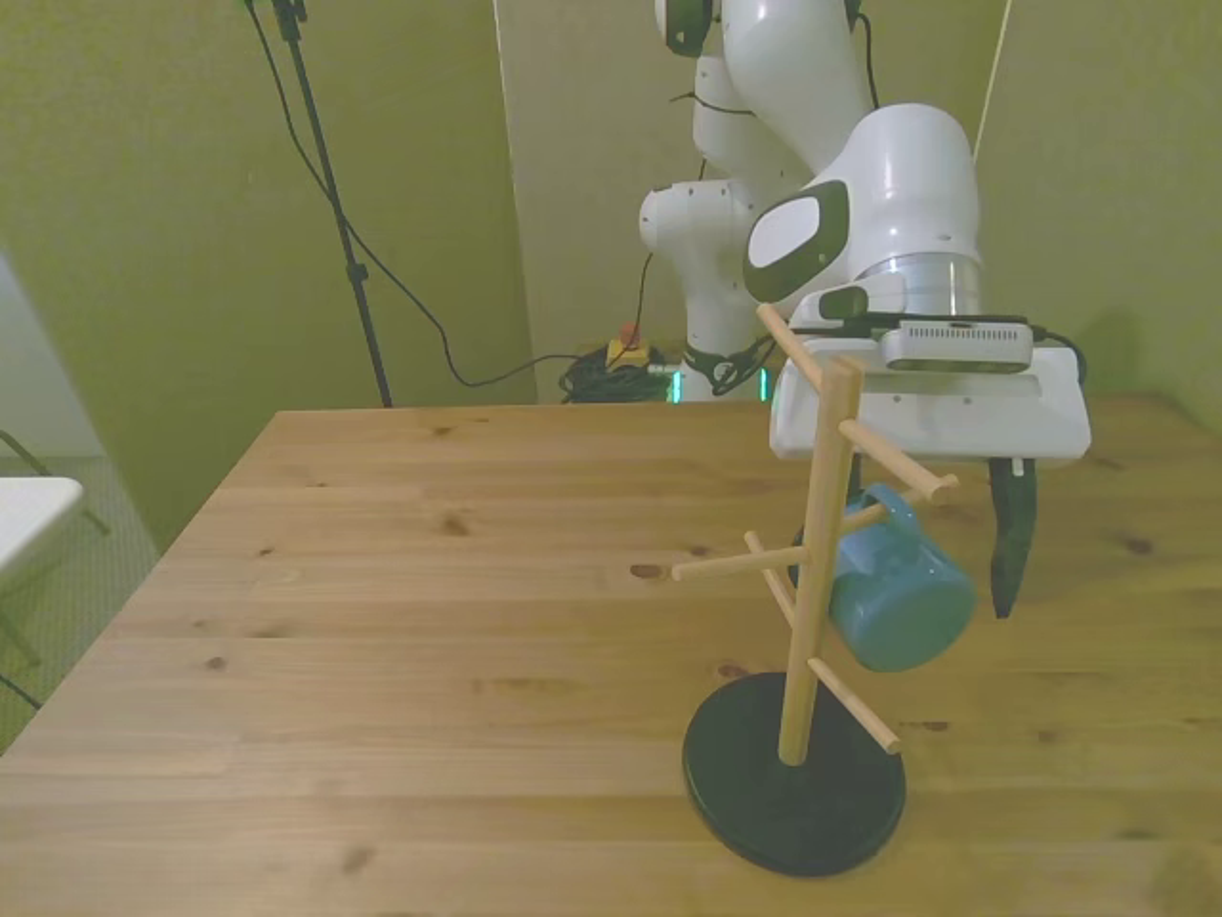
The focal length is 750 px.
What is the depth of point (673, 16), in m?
0.791
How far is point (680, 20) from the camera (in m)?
0.782
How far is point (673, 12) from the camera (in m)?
0.788
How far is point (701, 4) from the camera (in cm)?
75.8
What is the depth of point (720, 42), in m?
0.798
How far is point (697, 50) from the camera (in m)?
0.814
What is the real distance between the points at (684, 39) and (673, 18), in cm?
2.4
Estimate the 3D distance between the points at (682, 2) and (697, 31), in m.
0.031
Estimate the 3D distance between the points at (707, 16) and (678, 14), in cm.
3.8
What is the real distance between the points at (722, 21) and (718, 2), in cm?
1.9
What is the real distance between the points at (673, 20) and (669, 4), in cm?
1.5
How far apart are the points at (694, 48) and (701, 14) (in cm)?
4.8
